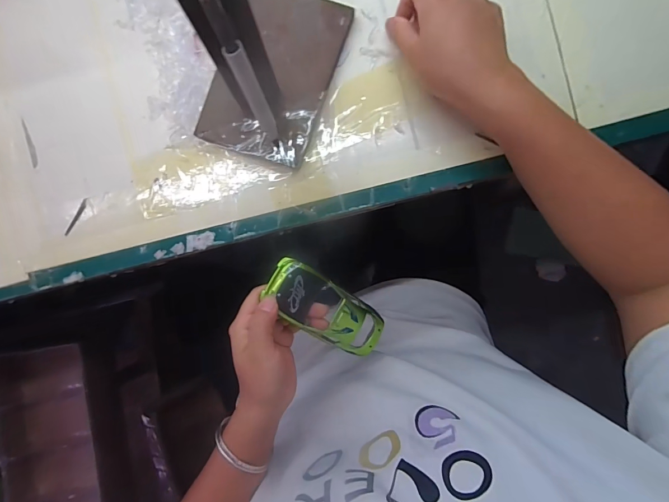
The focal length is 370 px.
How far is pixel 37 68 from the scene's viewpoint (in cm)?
34.7

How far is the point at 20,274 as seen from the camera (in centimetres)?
34.3

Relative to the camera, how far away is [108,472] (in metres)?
0.550

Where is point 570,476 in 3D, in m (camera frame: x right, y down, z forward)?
(0.140, 0.135, 0.221)

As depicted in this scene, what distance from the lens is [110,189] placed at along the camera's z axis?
34.1 cm

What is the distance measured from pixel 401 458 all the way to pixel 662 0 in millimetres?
434

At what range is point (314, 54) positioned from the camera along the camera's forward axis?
0.331 metres

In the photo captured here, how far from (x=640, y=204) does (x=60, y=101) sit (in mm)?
495

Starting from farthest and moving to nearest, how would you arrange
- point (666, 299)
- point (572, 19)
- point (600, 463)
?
point (572, 19) > point (666, 299) > point (600, 463)

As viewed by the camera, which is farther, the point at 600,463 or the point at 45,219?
the point at 45,219

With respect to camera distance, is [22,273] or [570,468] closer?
[570,468]

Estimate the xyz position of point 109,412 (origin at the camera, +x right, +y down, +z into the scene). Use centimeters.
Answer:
(-37.3, 26.6, 57.4)

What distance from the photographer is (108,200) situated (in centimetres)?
33.9

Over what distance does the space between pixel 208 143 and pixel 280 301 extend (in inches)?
6.32

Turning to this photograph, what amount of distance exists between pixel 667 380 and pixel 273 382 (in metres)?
0.262

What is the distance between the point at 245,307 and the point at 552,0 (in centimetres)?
37.2

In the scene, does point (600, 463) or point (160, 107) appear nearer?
point (600, 463)

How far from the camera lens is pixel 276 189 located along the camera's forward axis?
0.338m

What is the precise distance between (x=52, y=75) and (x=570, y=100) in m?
0.473

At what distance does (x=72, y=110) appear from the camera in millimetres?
343

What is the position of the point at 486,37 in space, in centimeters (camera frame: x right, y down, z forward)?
(11.1, -15.7, 28.4)

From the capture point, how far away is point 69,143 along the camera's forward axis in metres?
0.343

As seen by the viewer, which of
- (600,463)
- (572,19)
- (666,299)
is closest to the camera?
(600,463)
